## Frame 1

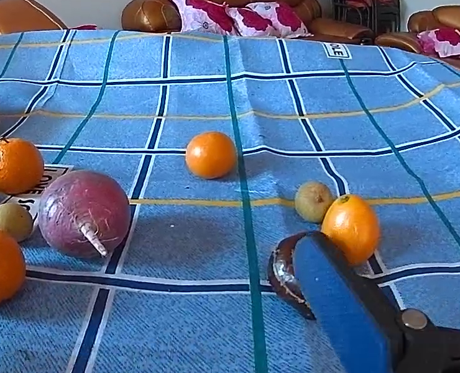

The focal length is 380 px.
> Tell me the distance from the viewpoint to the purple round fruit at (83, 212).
19 centimeters
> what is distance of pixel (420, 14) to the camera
323 centimeters
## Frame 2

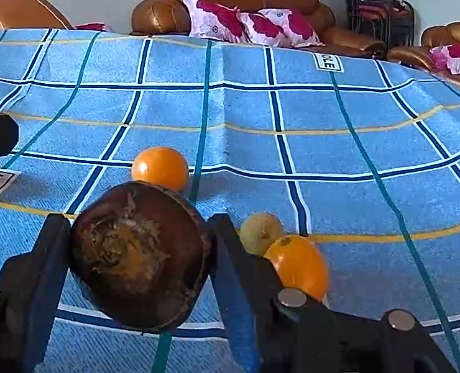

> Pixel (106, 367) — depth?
15 centimeters
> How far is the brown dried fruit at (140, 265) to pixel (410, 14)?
429 centimeters
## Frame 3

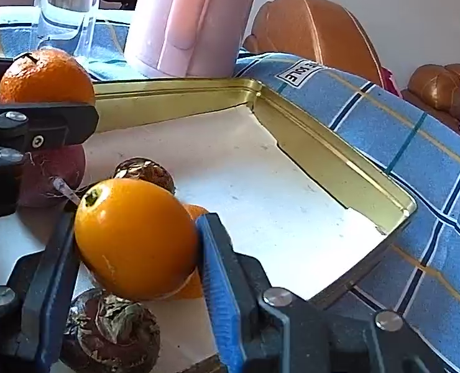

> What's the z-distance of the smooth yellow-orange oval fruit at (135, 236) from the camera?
10 centimeters
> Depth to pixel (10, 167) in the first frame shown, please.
24 centimeters
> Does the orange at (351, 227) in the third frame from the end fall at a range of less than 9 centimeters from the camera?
No
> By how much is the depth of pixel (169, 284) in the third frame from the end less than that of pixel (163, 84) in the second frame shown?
22 centimeters
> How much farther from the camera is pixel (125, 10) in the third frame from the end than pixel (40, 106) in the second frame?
221 centimeters
